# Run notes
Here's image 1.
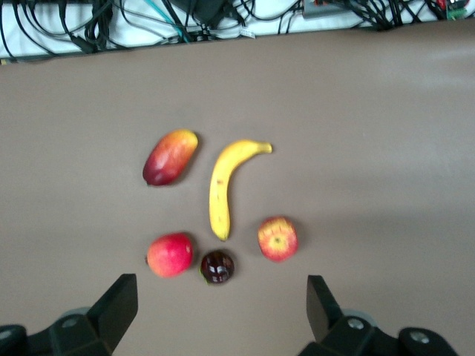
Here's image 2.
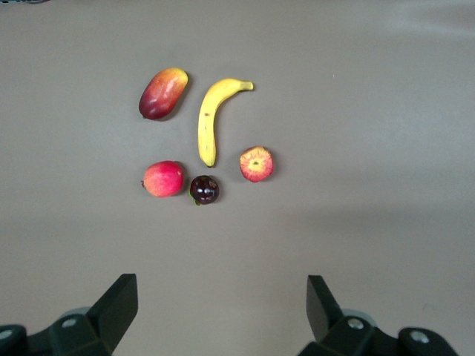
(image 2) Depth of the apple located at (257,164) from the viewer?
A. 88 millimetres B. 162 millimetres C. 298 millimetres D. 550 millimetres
D.
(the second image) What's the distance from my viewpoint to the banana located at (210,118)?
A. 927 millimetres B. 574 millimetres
B.
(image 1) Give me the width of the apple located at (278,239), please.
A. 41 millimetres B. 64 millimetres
B.
